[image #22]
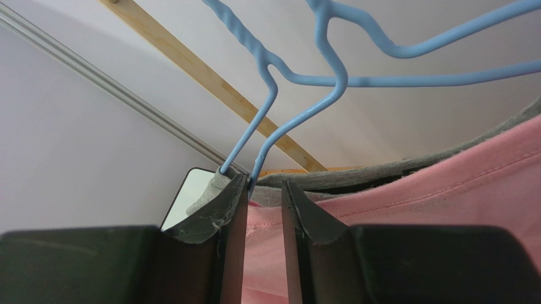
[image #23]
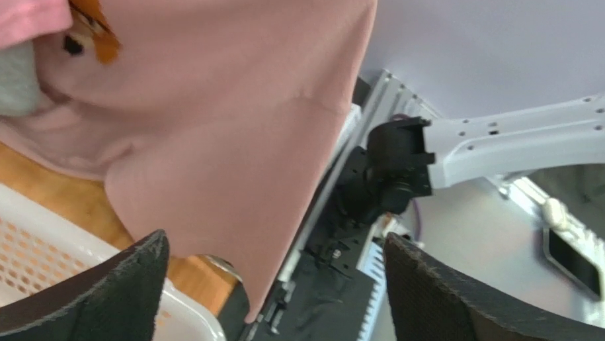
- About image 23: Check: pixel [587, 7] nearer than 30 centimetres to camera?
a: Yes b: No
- b
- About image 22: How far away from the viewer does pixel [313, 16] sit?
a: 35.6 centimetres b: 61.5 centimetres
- a
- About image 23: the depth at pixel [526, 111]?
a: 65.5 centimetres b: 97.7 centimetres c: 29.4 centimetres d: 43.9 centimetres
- d
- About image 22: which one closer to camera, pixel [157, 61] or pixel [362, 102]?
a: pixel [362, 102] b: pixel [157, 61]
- a
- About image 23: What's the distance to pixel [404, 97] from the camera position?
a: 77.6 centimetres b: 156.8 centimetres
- a
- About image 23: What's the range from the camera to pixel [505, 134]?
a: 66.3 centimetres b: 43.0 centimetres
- b
